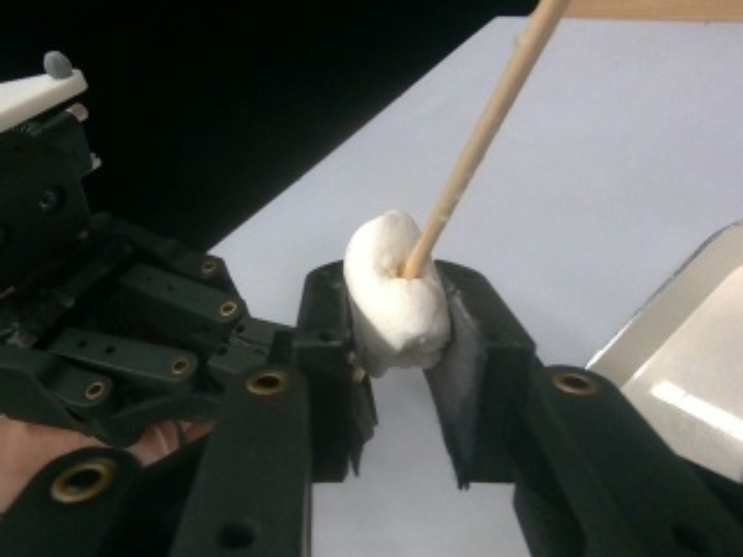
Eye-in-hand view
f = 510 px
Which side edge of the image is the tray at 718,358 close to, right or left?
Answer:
Right.
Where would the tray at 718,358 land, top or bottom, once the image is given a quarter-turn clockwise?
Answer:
Bottom.
